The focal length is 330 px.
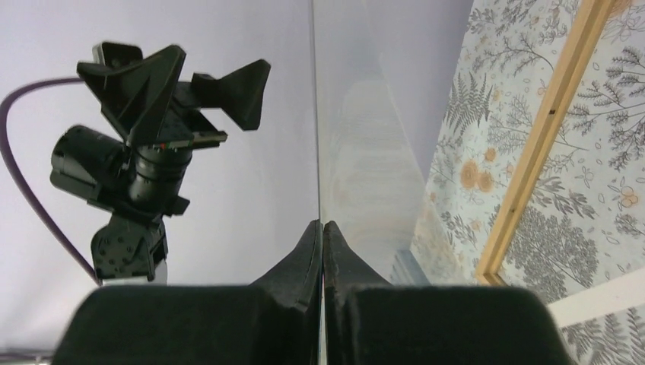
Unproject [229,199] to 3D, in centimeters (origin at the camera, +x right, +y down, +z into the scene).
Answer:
(-19.2, 2.7, 65.7)

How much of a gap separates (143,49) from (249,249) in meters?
0.425

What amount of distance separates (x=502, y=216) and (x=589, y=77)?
0.177m

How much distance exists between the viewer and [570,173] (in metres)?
0.332

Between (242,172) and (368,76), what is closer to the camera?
(368,76)

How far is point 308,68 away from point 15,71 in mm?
462

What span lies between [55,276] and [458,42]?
3.028 feet

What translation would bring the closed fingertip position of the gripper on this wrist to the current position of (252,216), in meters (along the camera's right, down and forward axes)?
(-0.151, 0.044, 0.530)

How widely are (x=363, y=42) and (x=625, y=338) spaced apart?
510 mm

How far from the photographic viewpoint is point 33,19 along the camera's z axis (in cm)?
48.6

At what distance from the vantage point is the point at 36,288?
0.687 meters

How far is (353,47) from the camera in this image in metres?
0.564

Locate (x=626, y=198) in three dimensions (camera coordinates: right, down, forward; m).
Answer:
(0.259, 0.011, 0.280)

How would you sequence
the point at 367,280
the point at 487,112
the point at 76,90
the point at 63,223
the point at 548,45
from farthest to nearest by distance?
the point at 63,223
the point at 76,90
the point at 487,112
the point at 548,45
the point at 367,280

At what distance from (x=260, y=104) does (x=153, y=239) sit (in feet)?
0.645

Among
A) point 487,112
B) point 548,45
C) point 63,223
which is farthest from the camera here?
point 63,223

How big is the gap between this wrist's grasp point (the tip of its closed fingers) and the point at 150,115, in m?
0.186

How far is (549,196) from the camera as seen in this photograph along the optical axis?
357 mm

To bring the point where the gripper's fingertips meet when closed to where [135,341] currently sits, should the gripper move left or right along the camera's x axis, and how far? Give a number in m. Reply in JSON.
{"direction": "left", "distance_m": 0.017}

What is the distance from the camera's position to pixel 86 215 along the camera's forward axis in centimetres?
63.3

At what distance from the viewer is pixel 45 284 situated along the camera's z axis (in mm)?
686

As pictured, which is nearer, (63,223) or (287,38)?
(287,38)

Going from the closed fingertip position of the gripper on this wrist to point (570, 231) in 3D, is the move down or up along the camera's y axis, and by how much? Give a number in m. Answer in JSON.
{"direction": "down", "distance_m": 0.028}

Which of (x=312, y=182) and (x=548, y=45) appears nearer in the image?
(x=548, y=45)

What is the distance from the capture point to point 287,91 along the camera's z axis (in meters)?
0.584

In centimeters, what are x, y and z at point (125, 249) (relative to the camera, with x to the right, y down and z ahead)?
(-21.6, 6.9, 35.2)

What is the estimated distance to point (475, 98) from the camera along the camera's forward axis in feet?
1.629
